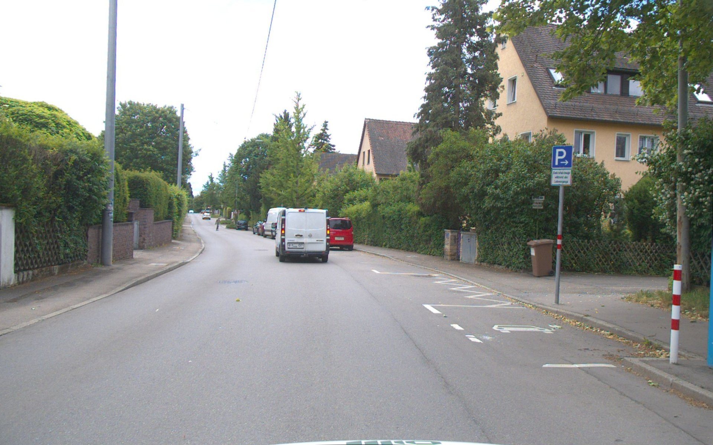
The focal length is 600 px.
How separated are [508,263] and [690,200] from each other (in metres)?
8.32

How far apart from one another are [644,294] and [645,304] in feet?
3.84

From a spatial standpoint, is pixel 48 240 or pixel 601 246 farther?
pixel 601 246

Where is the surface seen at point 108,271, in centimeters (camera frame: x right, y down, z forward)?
(-717, 142, 1694)

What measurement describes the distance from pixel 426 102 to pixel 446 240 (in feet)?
19.0

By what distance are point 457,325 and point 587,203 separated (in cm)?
1191

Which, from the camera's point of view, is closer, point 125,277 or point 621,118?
point 125,277

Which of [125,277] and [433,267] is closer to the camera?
[125,277]

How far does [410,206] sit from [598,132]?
30.4 feet

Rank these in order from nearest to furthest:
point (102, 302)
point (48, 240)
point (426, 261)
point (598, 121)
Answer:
point (102, 302) → point (48, 240) → point (426, 261) → point (598, 121)

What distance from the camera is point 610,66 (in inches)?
467

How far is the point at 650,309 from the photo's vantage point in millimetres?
10789

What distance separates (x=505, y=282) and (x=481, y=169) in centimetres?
557

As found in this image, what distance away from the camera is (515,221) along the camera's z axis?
1966cm

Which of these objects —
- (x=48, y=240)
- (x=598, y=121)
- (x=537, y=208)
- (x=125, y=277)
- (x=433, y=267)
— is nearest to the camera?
(x=48, y=240)

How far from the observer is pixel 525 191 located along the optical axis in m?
18.7

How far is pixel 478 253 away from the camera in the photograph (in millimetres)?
22466

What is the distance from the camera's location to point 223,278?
56.6 feet

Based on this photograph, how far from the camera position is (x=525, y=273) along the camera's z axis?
1908 cm

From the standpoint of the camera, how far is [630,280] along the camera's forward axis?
1692 cm

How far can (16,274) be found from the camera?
470 inches

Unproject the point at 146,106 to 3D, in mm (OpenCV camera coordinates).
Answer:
(-20863, -10394, 57918)

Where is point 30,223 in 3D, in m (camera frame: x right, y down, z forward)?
(-6.79, 0.08, 12.26)
